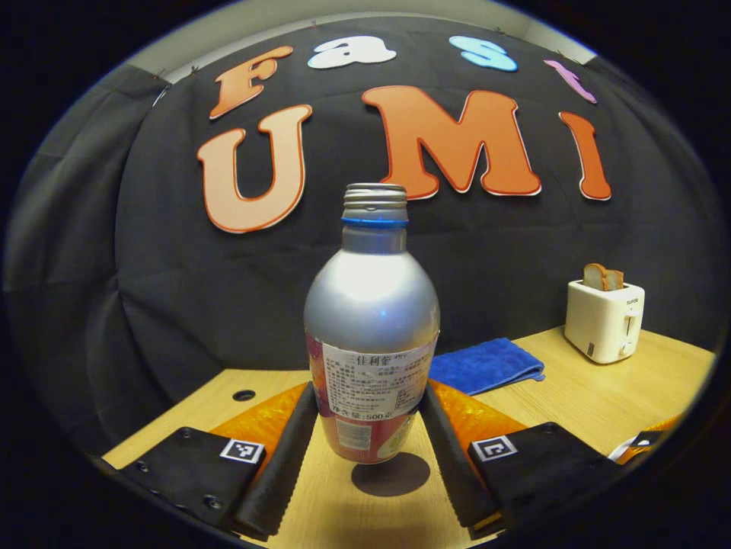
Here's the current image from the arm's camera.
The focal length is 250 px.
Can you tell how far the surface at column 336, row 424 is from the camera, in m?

0.111

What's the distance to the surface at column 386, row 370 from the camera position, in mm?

91

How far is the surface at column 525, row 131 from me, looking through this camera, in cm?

37.8

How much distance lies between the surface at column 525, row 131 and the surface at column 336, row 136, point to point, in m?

0.437

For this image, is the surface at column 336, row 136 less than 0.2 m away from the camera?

nope

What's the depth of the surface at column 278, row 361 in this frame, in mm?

494

